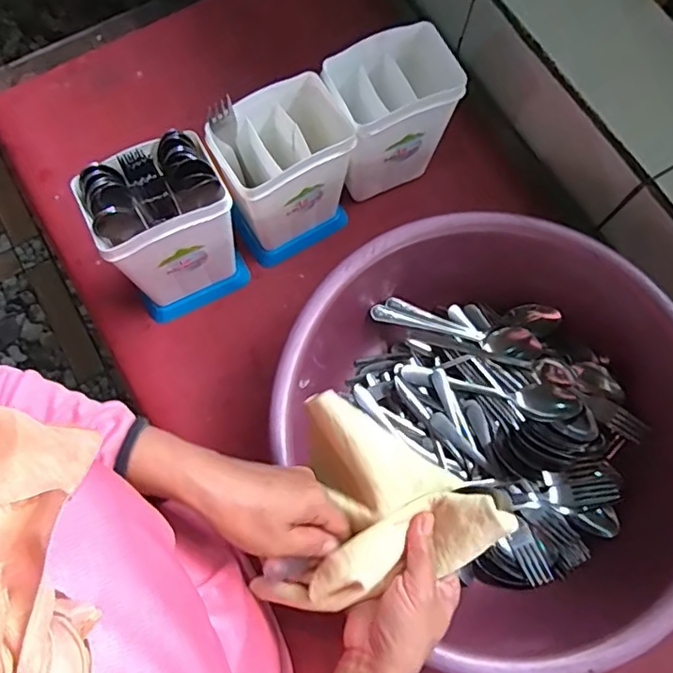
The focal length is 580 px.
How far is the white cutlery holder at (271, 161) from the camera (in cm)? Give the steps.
Endpoints: (257, 91), (322, 225)
Physical size ≈ 15.9 cm
Apparent size = sqrt((322 - 257)^2 + (225 - 91)^2) = 149 px
Distance = focal length * physical size / apparent size = 580 * 15.9 / 149 = 61.9 cm
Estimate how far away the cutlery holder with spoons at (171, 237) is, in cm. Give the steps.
Endpoints: (127, 147), (202, 306)
Physical size ≈ 17.5 cm
Apparent size = sqrt((202 - 127)^2 + (306 - 147)^2) = 176 px
Distance = focal length * physical size / apparent size = 580 * 17.5 / 176 = 57.7 cm
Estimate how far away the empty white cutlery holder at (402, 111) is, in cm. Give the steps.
Endpoints: (428, 22), (354, 200)
Physical size ≈ 21.1 cm
Apparent size = sqrt((428 - 354)^2 + (200 - 22)^2) = 193 px
Distance = focal length * physical size / apparent size = 580 * 21.1 / 193 = 63.4 cm
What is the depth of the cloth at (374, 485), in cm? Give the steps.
Endpoints: (308, 398), (512, 534)
Physical size ≈ 16.9 cm
Apparent size = sqrt((512 - 308)^2 + (534 - 398)^2) = 245 px
Distance = focal length * physical size / apparent size = 580 * 16.9 / 245 = 40.0 cm
